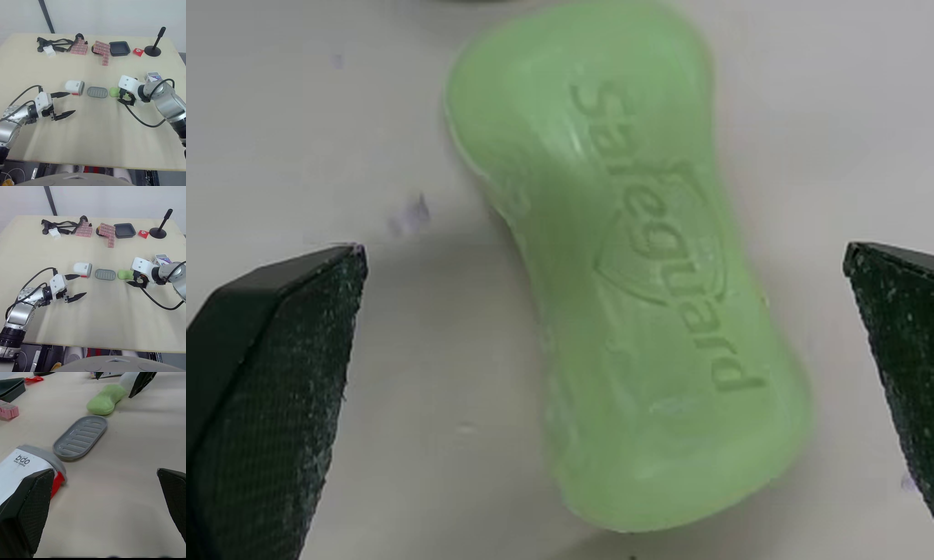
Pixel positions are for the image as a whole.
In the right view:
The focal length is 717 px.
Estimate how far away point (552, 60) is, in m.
0.127
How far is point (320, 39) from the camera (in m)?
0.128
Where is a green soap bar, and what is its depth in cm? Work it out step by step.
Location: (626, 263)
Edges: (553, 7), (708, 516)
Size in the image = sqrt((708 - 553)^2 + (516 - 7)^2) = 532 px
Actual size ≈ 9.1 cm
Distance = focal length * actual size / size in the image = 717 * 9.1 / 532 = 12.3 cm
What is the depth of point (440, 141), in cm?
12.5
